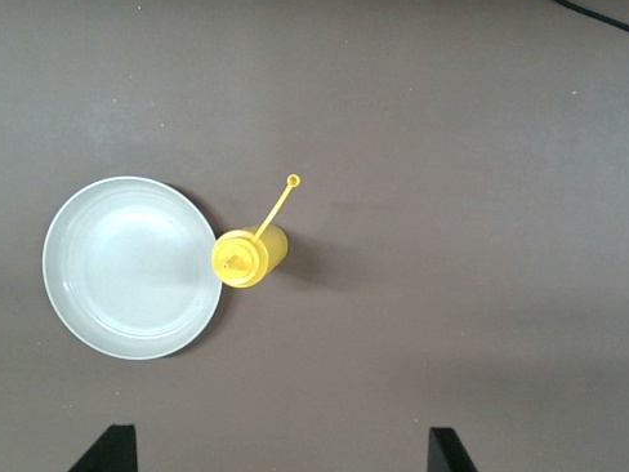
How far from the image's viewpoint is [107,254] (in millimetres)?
553

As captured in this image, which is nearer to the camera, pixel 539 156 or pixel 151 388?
pixel 539 156

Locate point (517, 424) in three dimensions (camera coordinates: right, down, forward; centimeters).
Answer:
(22.5, 20.9, 53.9)

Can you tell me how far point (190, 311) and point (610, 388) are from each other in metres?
0.466

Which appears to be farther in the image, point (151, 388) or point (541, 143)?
point (151, 388)

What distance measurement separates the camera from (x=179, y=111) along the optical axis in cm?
54.3

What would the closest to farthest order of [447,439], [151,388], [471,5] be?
[447,439] < [471,5] < [151,388]

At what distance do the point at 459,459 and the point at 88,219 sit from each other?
1.689ft

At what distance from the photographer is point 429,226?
20.87 inches

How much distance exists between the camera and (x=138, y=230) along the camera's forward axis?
0.549 metres

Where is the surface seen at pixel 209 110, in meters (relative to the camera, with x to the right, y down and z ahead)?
(-0.112, -0.134, 0.540)

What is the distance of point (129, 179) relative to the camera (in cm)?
52.8

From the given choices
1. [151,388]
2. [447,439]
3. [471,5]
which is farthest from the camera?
[151,388]

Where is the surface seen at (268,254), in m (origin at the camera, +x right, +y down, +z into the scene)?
(-0.037, 0.015, 0.407)

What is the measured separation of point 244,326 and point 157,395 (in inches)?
5.19

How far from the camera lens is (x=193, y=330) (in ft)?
1.761

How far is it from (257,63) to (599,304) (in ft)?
1.461

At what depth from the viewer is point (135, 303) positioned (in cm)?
55.4

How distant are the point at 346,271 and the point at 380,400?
0.150 metres

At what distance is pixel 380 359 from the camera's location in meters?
0.544

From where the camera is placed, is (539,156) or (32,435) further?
(32,435)

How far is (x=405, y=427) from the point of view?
54.8 centimetres

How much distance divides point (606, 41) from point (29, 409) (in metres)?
0.754
